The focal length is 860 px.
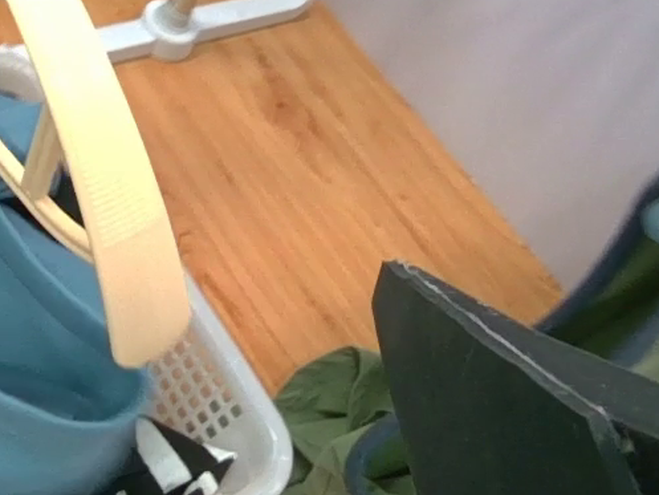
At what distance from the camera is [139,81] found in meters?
0.757

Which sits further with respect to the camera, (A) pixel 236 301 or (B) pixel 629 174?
(B) pixel 629 174

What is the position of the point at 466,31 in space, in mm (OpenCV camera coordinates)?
(126, -208, 854)

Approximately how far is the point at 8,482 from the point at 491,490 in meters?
0.292

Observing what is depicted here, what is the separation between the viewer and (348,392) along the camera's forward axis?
633 millimetres

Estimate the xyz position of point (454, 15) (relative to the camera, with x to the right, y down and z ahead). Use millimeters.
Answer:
(116, -225, 857)

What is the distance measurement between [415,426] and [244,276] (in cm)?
56.8

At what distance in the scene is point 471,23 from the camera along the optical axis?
846mm

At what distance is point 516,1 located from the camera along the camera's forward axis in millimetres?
812

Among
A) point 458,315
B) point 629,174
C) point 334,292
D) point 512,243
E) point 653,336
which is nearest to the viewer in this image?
point 458,315

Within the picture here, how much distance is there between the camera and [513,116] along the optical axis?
0.852 m

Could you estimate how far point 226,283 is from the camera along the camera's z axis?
2.250ft

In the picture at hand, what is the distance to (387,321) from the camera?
151mm

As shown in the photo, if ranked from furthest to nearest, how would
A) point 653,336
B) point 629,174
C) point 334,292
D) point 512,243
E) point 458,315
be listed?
1. point 512,243
2. point 629,174
3. point 334,292
4. point 653,336
5. point 458,315

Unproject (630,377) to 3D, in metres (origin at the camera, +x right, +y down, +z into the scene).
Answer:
(0.031, 0.013, 0.101)

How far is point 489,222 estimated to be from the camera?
0.881m

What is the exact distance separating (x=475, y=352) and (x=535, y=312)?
0.746 m

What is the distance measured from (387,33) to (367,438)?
551 millimetres

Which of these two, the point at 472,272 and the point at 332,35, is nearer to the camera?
the point at 472,272

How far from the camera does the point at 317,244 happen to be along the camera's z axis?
2.477ft

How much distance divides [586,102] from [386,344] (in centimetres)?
69.9

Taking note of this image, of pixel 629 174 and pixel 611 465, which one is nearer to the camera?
pixel 611 465

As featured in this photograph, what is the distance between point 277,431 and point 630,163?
1.433 ft
